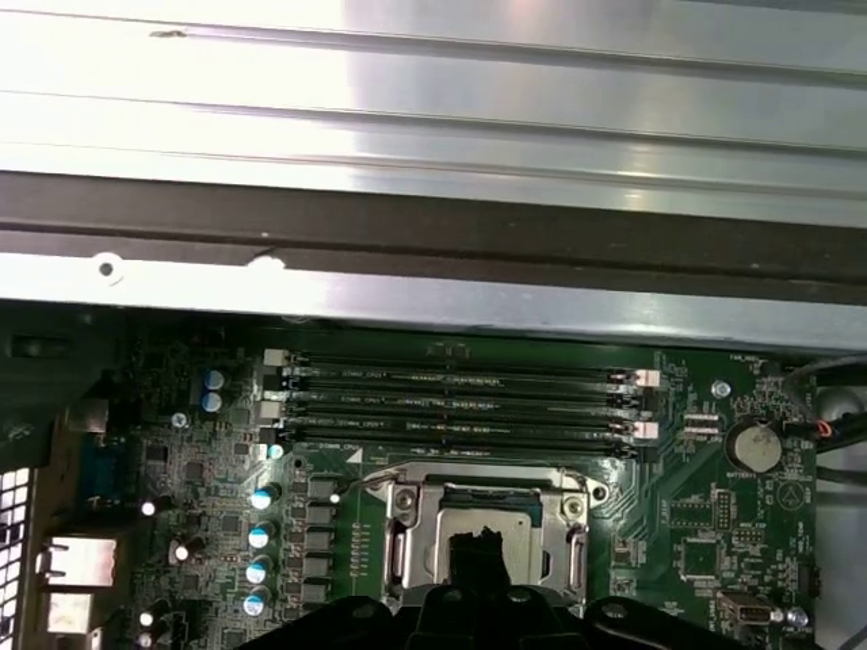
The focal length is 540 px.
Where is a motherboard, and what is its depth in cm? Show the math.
Location: (312, 463)
Opposite edges: (84, 483), (814, 481)
Size in the image = √((814 − 84)² + (483 − 481)²) = 730 px
Real size ≈ 30.3 cm
Distance = focal length × real size ÷ size in the image = 540 × 30.3 ÷ 730 = 22.4 cm
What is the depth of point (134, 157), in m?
0.251
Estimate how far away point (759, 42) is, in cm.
25.7
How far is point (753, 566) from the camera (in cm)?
22.6
